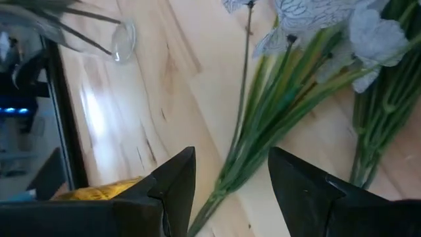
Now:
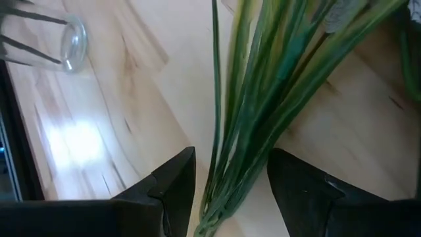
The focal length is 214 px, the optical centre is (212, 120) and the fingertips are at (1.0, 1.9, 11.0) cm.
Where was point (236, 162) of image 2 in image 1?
[243, 153]
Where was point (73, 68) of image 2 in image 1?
[120, 60]
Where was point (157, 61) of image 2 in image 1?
[193, 69]
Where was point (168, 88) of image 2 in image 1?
[198, 91]
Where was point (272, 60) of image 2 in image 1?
[276, 95]
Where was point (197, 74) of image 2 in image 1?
[222, 85]
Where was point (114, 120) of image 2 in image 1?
[151, 107]
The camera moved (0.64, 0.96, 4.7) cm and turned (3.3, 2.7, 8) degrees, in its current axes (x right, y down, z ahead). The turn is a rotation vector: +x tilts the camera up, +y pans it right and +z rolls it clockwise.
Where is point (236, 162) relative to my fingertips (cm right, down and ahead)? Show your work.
Match in image 1: (243, 153)
Lens distortion: small
Without the rotation = (243, 153) rotated by (-3.3, -2.7, -8) degrees = (238, 161)
Disparity in x = 238 - 236 = 2 px, too small to triangulate
Depth ≈ 10.7 cm
Right of the camera = (x - centre x) · depth / focal length = (236 - 212) · 10.7 / 214 = 1.2 cm
Down from the camera = (y - centre y) · depth / focal length = (162 - 120) · 10.7 / 214 = 2.1 cm
From the fingertips = (right, down, depth) - fingertips = (1.2, 2.1, 10.7) - (1.0, 1.9, 11.0) = (0.2, 0.2, -0.3) cm
Would closing now pinch that exact spot? yes
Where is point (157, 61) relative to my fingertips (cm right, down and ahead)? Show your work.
Match in image 1: (193, 69)
Lens distortion: small
Without the rotation = (193, 69) rotated by (-3.3, -2.7, -8) degrees = (177, 85)
Disparity in y = 85 - 61 = 24 px
Pixels from centre = 85 - 120 = -35 px
Depth = (focal length · move down - pixels from centre · move ahead) / disparity = (214 · 0.96 - (-35) · 4.7) / 24 = (205.44 - (-164.5)) / 24 = 369.94 / 24 = 15.4 cm
Right of the camera = (x - centre x) · depth / focal length = (157 - 212) · 15.4 / 214 = -4.0 cm
Down from the camera = (y - centre y) · depth / focal length = (61 - 120) · 15.4 / 214 = -4.2 cm
From the fingertips = (right, down, depth) - fingertips = (-4.0, -4.2, 15.4) - (1.0, 1.9, 11.0) = (-5.0, -6.1, 4.4) cm
Would closing now pinch that exact spot? no
